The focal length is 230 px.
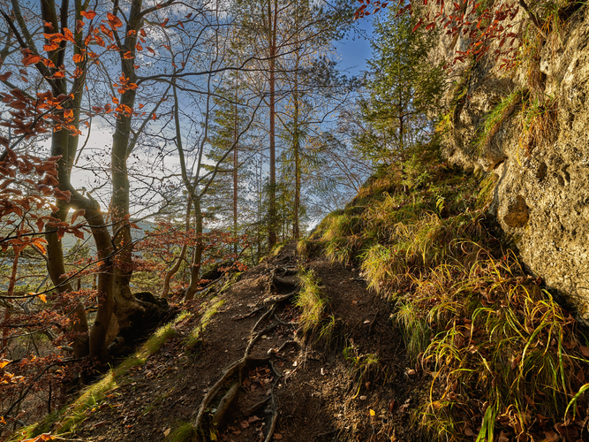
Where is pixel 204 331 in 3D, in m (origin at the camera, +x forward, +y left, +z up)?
(4.54, 1.69, -2.11)

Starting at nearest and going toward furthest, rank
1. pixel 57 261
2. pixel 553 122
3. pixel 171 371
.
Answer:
pixel 553 122 < pixel 171 371 < pixel 57 261

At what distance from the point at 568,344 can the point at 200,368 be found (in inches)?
172

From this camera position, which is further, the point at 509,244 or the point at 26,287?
the point at 26,287

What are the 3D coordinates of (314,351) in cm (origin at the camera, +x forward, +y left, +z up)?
(327, -31, -186)

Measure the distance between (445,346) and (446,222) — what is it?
194 centimetres

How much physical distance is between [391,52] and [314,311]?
5.33 meters

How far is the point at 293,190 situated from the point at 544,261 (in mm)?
8494

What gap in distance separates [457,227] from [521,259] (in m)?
0.83

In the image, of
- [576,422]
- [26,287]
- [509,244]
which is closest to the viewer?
[576,422]

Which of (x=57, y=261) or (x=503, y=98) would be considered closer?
(x=503, y=98)

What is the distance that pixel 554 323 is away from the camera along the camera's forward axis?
1.94m

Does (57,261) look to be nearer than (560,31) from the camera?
No

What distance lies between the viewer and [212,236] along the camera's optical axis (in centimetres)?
602

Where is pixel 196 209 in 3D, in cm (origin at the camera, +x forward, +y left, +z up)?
(584, 236, 27)

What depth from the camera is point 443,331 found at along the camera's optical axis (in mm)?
2399

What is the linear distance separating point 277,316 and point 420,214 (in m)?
3.24

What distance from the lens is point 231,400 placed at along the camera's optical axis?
282 cm

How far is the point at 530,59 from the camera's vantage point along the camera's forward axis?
2675mm

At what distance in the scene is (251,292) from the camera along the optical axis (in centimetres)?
574

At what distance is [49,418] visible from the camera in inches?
126

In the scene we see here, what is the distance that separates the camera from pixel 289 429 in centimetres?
250

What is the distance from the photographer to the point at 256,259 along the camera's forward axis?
365 inches
